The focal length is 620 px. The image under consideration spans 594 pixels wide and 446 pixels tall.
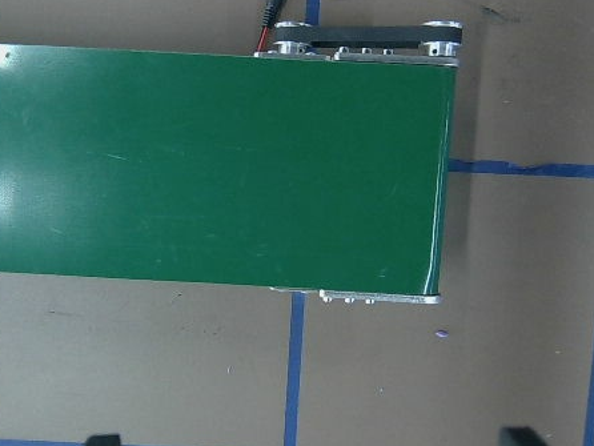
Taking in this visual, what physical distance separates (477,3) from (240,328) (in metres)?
0.304

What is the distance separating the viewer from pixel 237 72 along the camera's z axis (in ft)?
1.289

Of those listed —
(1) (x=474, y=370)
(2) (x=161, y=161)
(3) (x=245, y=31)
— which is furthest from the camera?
(1) (x=474, y=370)

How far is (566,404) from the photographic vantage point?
19.72 inches

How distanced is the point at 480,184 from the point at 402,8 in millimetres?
144

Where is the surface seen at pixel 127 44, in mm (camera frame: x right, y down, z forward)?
(-127, -134, 453)

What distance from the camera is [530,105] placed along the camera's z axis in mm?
473

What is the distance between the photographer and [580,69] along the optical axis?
472 millimetres

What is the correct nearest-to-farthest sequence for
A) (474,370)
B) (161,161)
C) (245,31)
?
1. (161,161)
2. (245,31)
3. (474,370)

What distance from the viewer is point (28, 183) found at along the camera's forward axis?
0.395m

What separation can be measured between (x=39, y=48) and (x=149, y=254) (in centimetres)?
15.1

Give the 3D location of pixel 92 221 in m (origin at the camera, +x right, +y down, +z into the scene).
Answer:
(-0.135, -0.001, 0.399)

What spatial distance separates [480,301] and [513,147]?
0.398 ft

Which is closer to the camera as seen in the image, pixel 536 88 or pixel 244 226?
pixel 244 226

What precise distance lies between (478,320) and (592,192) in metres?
0.130

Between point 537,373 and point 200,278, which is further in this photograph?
point 537,373

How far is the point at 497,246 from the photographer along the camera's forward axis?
484 millimetres

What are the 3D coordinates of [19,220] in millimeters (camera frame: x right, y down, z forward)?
(-183, -2, 397)

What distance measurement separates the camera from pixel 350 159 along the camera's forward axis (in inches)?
15.85

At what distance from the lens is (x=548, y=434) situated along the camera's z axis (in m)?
0.503

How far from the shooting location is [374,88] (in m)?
0.398

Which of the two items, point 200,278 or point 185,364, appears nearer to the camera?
point 200,278

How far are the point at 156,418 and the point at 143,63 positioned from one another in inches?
10.89
